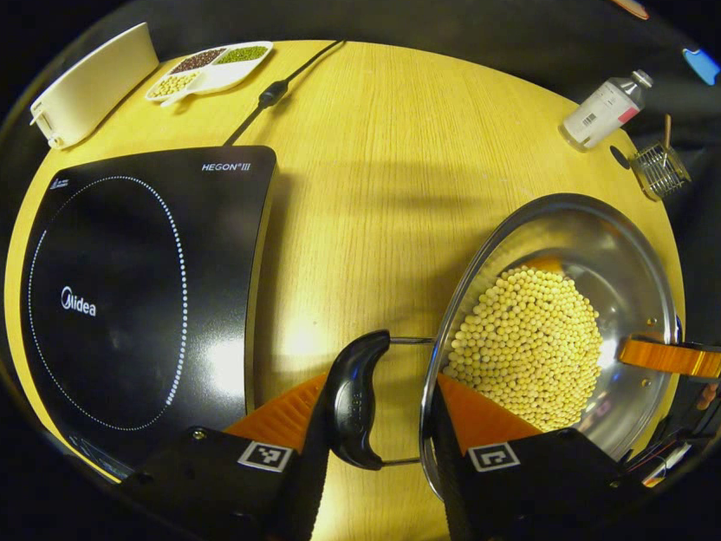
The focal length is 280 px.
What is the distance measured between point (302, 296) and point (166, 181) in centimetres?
12.8

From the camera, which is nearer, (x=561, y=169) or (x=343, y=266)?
(x=343, y=266)

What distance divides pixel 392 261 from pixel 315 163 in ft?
0.35

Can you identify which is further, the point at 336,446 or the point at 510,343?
the point at 510,343

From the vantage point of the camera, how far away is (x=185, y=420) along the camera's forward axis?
113 mm

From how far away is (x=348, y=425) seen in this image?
0.10m

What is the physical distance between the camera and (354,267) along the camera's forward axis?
0.19 meters

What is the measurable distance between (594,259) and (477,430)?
0.620ft

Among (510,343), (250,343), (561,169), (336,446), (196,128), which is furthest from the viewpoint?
(561,169)

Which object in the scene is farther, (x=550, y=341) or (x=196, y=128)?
(x=196, y=128)

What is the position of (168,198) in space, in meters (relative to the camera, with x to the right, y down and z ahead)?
(-0.120, -0.049, 0.137)

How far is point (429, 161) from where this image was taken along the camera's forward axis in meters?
0.22

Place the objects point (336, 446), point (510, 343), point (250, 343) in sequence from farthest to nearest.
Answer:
point (510, 343) → point (250, 343) → point (336, 446)

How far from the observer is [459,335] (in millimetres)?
167

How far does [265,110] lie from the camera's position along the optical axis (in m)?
0.22

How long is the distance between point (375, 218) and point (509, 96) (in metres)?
0.30

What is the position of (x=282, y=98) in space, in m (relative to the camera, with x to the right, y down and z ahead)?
(-0.084, -0.196, 0.222)

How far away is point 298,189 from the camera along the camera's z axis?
0.20 metres

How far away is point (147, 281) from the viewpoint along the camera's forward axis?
0.13 metres

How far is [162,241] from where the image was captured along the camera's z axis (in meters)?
0.13

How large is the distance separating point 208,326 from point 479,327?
164 mm

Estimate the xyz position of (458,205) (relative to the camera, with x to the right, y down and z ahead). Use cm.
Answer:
(7.8, -5.9, 20.7)

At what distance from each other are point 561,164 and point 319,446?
0.37 metres
